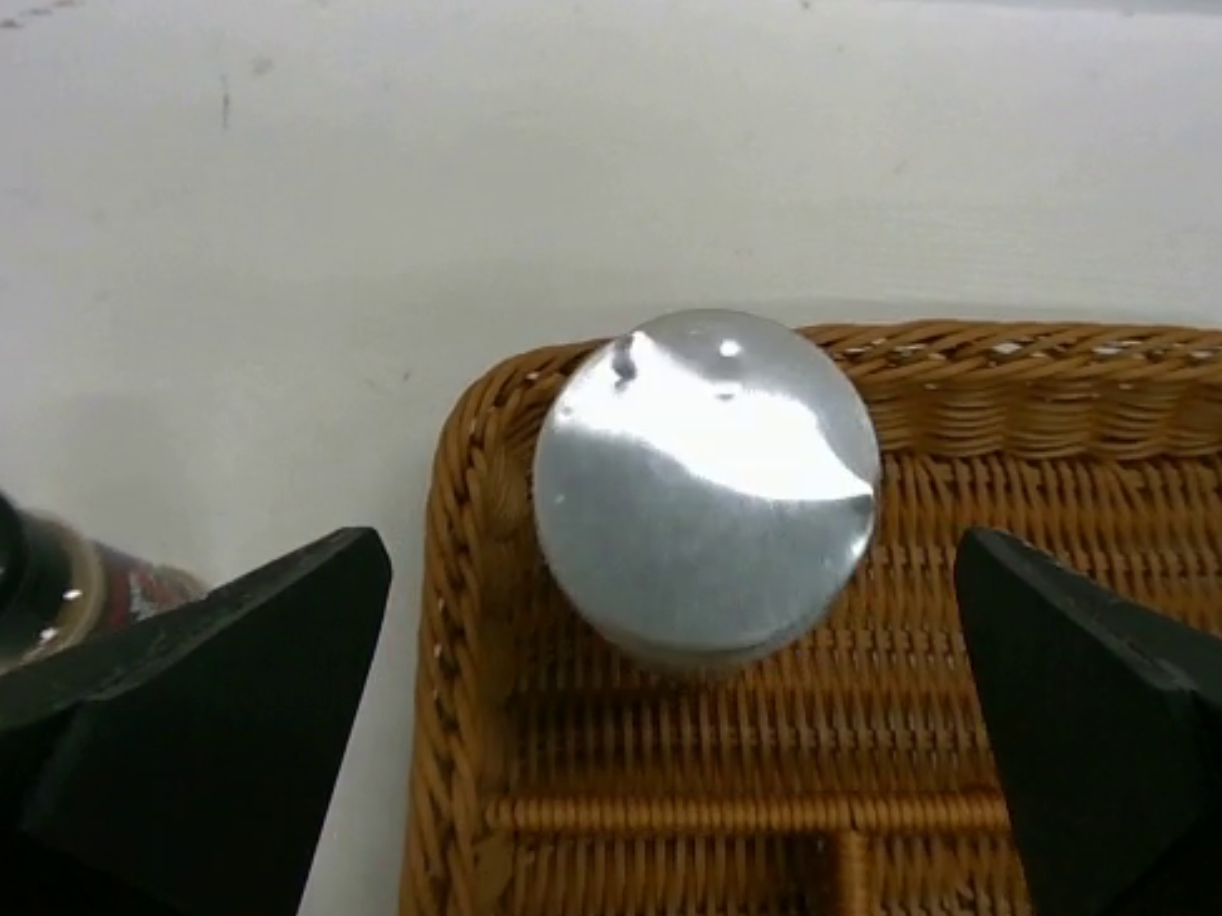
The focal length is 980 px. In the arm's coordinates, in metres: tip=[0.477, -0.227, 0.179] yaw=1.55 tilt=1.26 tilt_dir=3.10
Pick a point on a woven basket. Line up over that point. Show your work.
Woven basket: pixel (791, 882)
Where the gripper would land: (663, 566)
Gap right in the picture ≈ 0.042 m
Gap up in the picture ≈ -0.054 m
Picture right, in the arm's axes = (cos(yaw), sin(yaw)) = (cos(1.55), sin(1.55)) = (0.021, 1.000)
Picture up, in the arm's axes = (-sin(yaw), cos(yaw)) = (-1.000, 0.021)
Move = gap right · picture right + gap up · picture up = 0.042 · (0.021, 1.000) + (-0.054) · (-1.000, 0.021) = (0.055, 0.041) m
Goal = tip + move = (0.477, -0.227) + (0.055, 0.041) = (0.532, -0.186) m
Distance to move = √(0.055² + 0.041²) = 0.069 m
Already lined up (within 0.02 m)? 0.069 ≥ 0.02, so no
